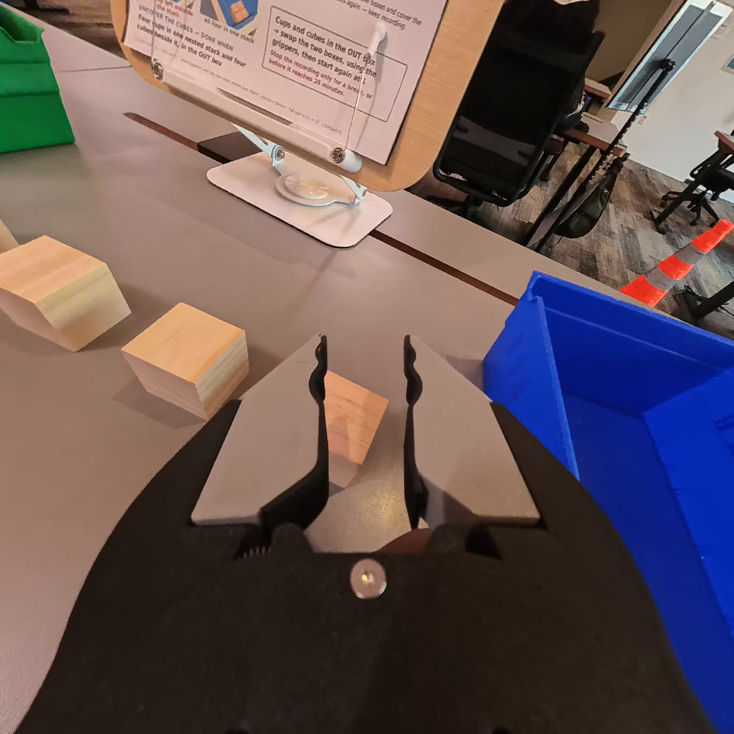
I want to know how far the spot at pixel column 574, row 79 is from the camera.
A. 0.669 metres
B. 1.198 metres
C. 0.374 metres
B. 1.198 metres
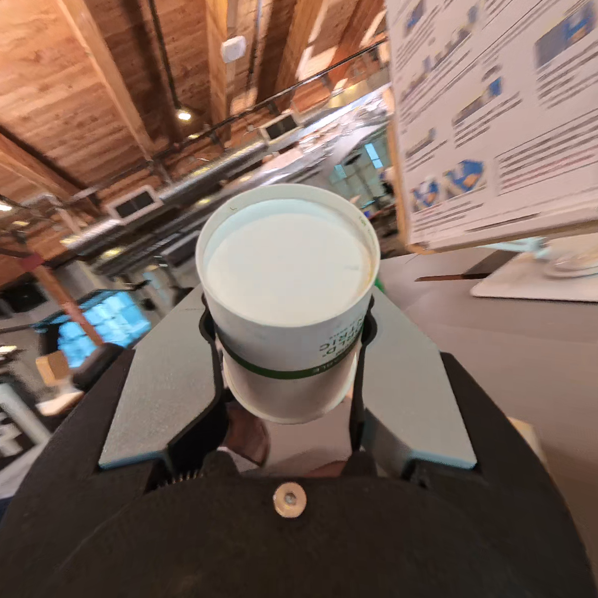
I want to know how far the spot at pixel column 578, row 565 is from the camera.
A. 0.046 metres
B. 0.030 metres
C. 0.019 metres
A. 0.046 metres
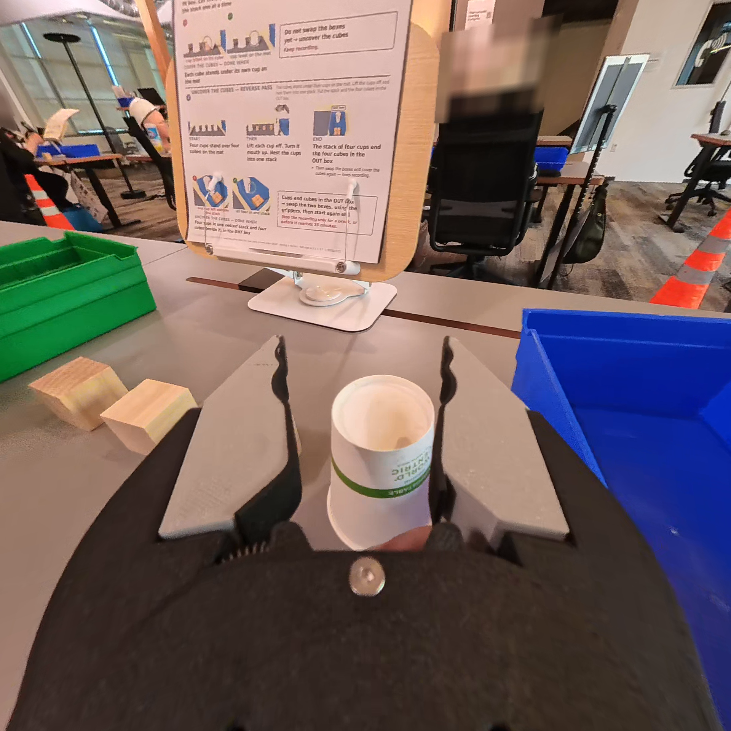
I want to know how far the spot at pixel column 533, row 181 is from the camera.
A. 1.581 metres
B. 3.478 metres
A. 1.581 metres
